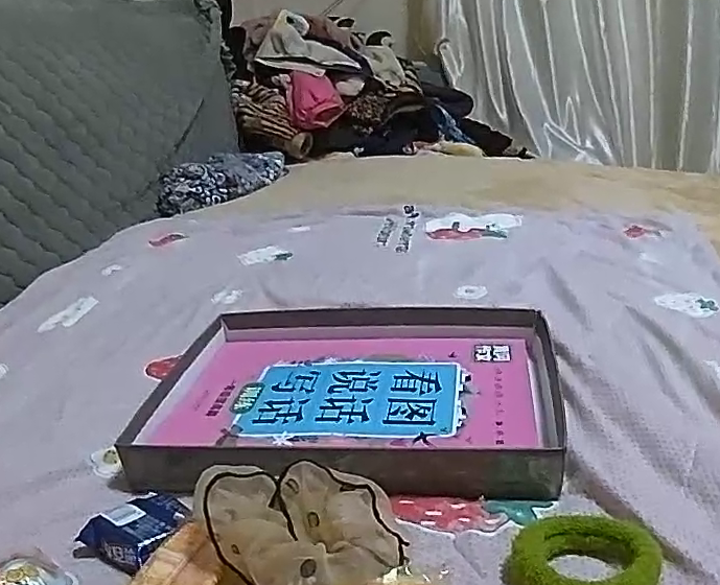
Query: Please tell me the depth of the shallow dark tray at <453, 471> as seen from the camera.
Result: roughly 14.7 in
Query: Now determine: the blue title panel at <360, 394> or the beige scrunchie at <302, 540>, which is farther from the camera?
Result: the blue title panel
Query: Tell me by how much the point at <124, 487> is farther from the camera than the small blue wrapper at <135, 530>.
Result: roughly 3.2 in
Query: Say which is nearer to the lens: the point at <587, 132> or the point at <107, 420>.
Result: the point at <107, 420>
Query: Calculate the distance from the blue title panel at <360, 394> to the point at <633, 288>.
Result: roughly 14.1 in
